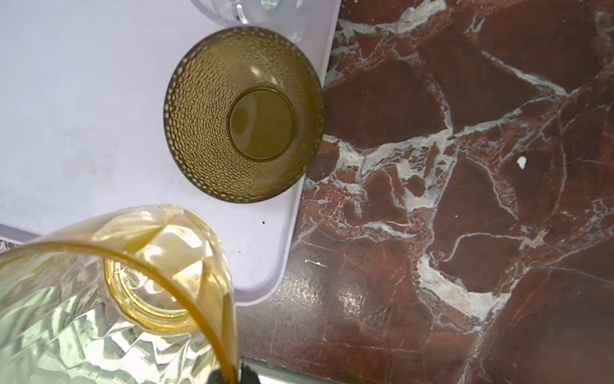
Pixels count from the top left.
Seen from the camera, the surface at (205,207) lies at a depth of 26 cm.
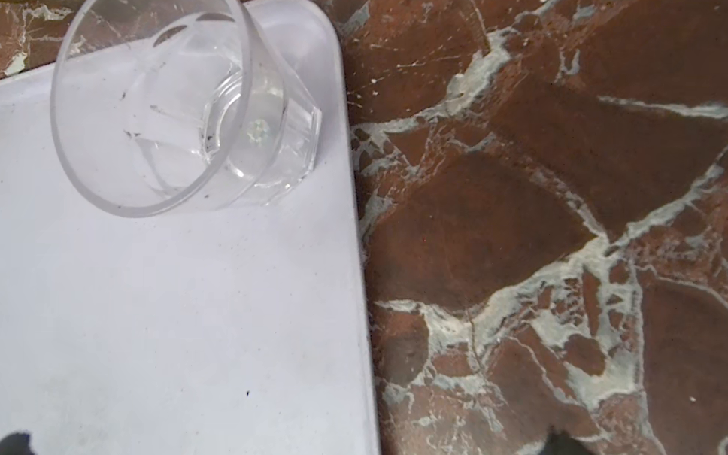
Seen from the camera, the surface at (40,294) lies at a depth of 28 cm.
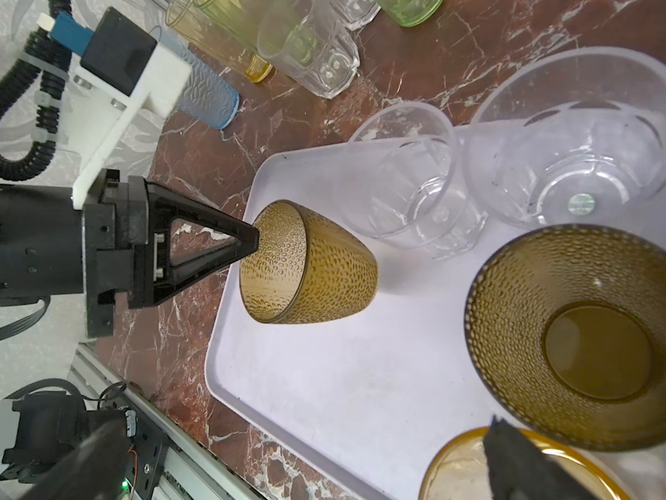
Seen from the camera, the surface at (35,11) lies at a depth of 61 cm.
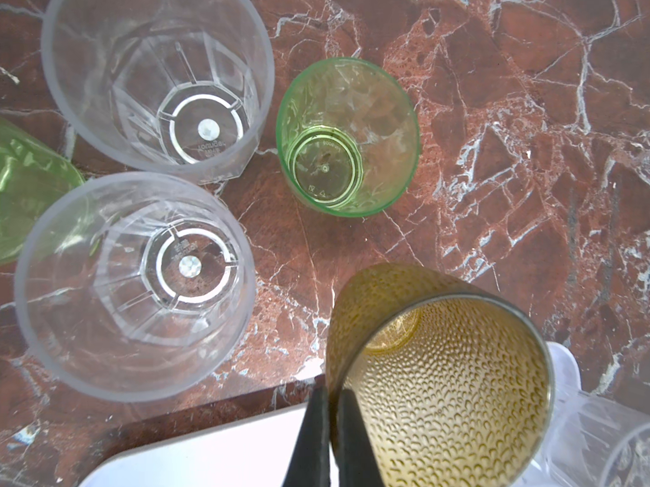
Seen from the camera, the surface at (591,477) lies at a depth of 17 cm.
